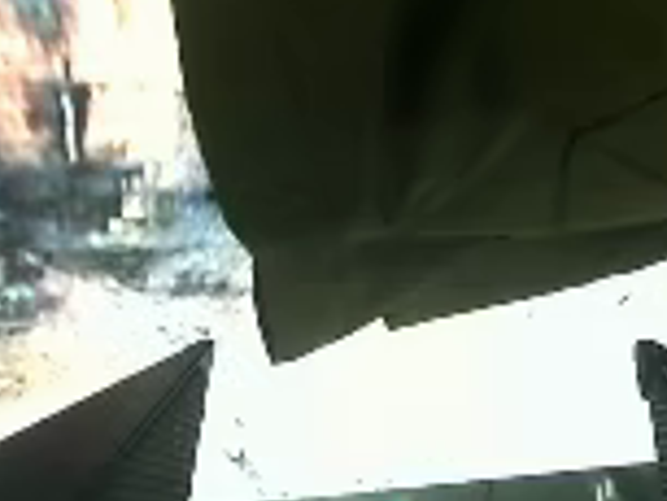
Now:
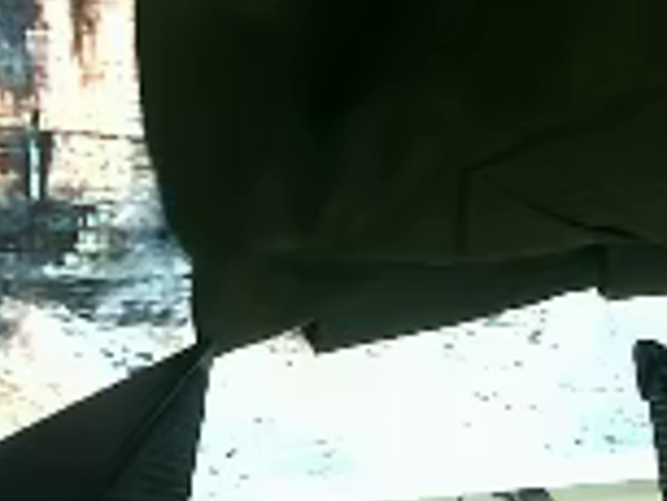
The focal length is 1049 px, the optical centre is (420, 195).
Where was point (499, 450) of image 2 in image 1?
[546, 442]
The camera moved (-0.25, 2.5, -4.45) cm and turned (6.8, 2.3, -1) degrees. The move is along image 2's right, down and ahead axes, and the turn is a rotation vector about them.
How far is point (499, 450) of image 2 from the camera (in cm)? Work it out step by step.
Same point in image 1: (546, 442)
Lens distortion: small
With the camera's turn undone = (546, 442) rotated by (-6.8, -2.3, 1) degrees = (502, 578)
Disparity in y = 578 − 450 = 128 px
Pixels from centre = 578 − 195 = 383 px
Depth = (focal length × move down − pixels from centre × move ahead) / disparity = (1049 × 2.5 − 383 × (-4.45)) / 128 = (2622.5 − (-1704.35)) / 128 = 4326.85 / 128 = 33.8 cm
